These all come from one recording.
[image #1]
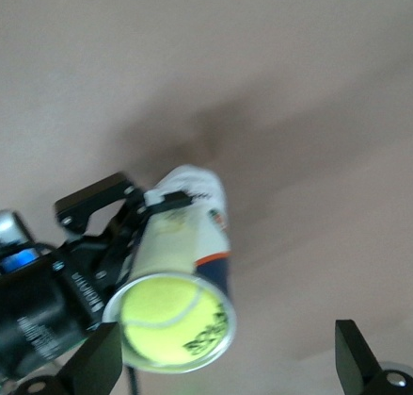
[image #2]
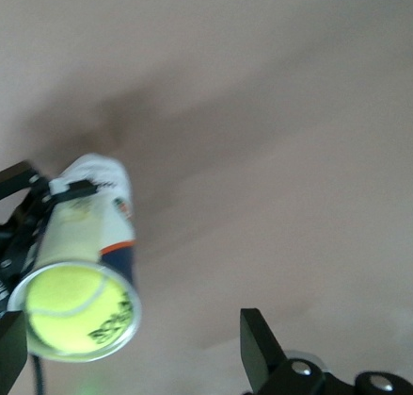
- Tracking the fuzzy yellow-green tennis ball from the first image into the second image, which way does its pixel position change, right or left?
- left
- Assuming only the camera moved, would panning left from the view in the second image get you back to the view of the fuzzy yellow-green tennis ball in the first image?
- yes
